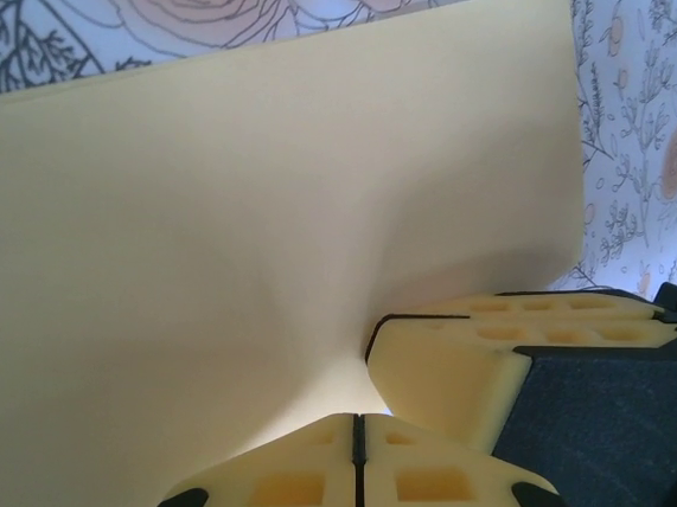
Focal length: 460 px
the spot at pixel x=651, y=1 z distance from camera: 7 inches
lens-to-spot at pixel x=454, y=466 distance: 3 inches
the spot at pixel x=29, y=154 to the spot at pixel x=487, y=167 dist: 5 inches
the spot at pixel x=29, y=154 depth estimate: 3 inches
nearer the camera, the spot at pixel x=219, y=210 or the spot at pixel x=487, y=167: the spot at pixel x=219, y=210
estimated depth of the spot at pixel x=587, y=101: 7 inches
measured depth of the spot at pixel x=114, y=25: 3 inches
